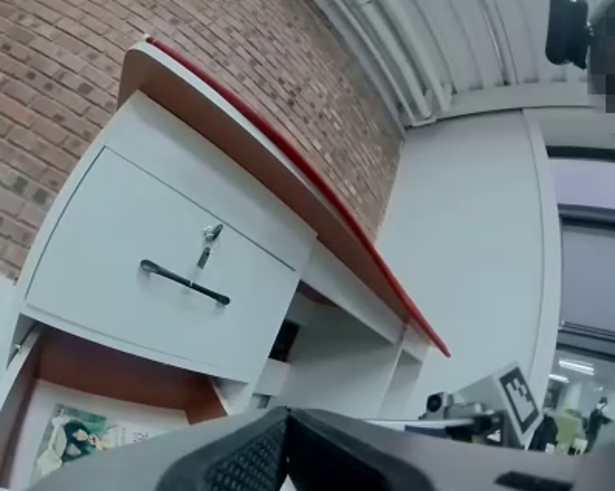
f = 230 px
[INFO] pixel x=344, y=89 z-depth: 58 inches.
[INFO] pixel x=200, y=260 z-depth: 9 inches.
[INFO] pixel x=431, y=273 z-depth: 54 inches.
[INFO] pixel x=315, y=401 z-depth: 29 inches.
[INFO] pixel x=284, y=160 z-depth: 11 inches.
